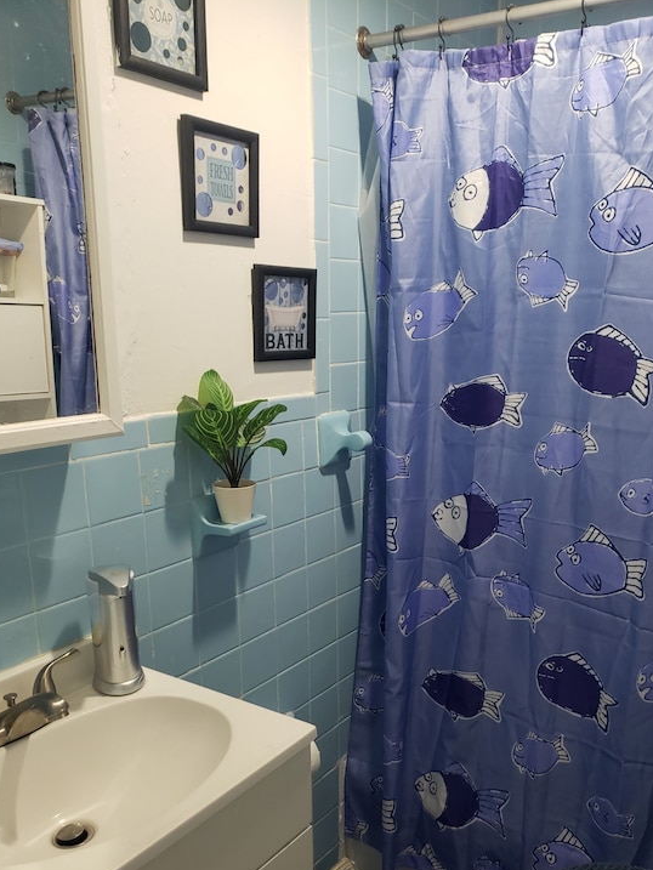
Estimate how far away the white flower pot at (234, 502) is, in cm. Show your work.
Edges: (226, 480), (226, 524)
Real span ≈ 8.3 cm
Apparent span = 524 − 480 = 44 px
Focal length ≈ 770 px
Distance from the camera = focal length × real span ÷ apparent span = 770 × 8.3 ÷ 44 = 145.3 cm
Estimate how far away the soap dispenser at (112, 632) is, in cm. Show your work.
Edges: (113, 567), (119, 696)
Real span ≈ 21.1 cm
Apparent span = √((119 − 113)² + (696 − 567)²) = 129 px
Distance from the camera = focal length × real span ÷ apparent span = 770 × 21.1 ÷ 129 = 125.9 cm
